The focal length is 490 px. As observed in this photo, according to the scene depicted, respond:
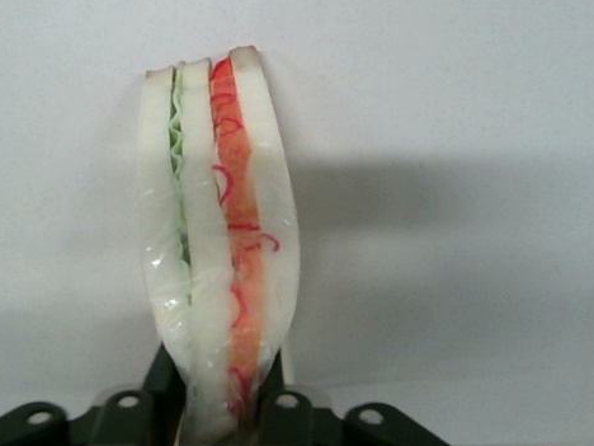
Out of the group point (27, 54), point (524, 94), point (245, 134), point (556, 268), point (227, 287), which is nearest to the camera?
point (227, 287)

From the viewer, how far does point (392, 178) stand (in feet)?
0.706

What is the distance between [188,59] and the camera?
194mm

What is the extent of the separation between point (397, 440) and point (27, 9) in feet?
0.650

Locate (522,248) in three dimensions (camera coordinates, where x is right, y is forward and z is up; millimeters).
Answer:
(100, 228, -11)

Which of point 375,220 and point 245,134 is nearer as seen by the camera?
point 245,134

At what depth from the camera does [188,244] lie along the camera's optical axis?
139 mm

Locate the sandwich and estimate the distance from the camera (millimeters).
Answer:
(220, 224), 141 millimeters

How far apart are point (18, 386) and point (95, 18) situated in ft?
0.571

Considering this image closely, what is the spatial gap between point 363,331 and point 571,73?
14.1 cm

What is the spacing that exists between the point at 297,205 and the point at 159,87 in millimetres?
76

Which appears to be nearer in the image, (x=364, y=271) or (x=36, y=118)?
(x=36, y=118)

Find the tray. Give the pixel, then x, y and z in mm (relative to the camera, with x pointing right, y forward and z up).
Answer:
(460, 71), at (67, 205, 62)

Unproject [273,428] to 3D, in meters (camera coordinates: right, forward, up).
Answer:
(-0.005, 0.108, -0.045)

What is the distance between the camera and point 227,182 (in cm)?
14.7

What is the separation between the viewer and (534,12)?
0.657 feet

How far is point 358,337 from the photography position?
0.235 metres

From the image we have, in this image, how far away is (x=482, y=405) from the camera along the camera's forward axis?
0.249 metres

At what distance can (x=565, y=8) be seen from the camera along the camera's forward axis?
20.1 centimetres
